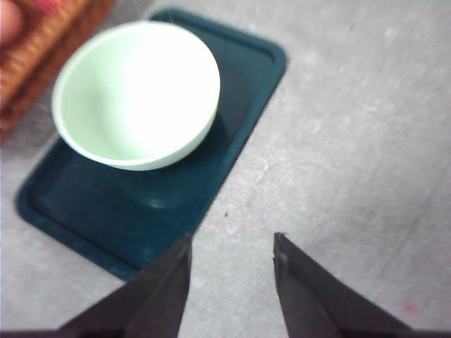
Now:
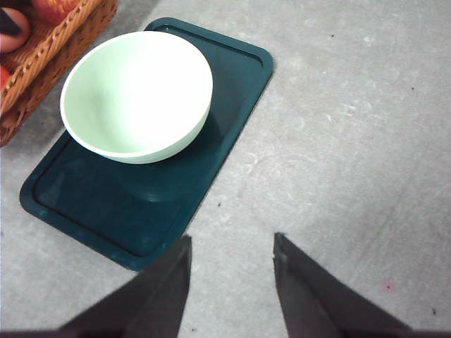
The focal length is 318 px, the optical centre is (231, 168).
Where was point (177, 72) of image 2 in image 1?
[182, 69]
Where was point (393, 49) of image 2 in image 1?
[418, 44]
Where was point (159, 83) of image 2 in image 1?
[162, 81]
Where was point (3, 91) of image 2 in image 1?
out of view
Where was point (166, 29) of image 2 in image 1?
[170, 20]
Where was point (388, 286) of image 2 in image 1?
[409, 308]
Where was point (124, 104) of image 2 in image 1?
[125, 104]
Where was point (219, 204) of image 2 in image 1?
[226, 214]
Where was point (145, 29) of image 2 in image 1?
[148, 20]
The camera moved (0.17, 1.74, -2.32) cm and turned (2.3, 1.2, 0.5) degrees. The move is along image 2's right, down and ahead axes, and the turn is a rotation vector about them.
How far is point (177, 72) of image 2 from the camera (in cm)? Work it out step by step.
In image 1: (182, 69)
Lens distortion: small
Corrected for the turn = (182, 69) rotated by (-2.3, -1.2, -0.5) degrees = (175, 83)
Shift in y = 83 - 72 = 11 px
Pixels from centre = 83 - 168 = -85 px
Depth = (focal length * move down - pixels from centre * move ahead) / shift = (318 * 1.74 - (-85) * (-2.32)) / 11 = (553.32 - 197.2) / 11 = 356.12 / 11 = 32.4 cm
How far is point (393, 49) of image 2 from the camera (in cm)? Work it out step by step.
In image 1: (418, 44)
Lens distortion: small
Corrected for the turn = (418, 44) rotated by (-2.3, -1.2, -0.5) degrees = (406, 58)
Shift in x = 406 - 393 = 13 px
Pixels from centre = 406 - 231 = 175 px
Depth = (focal length * move right - pixels from centre * move ahead) / shift = (318 * 0.17 - 175 * (-2.32)) / 13 = (54.06 - (-406)) / 13 = 460.06 / 13 = 35.4 cm
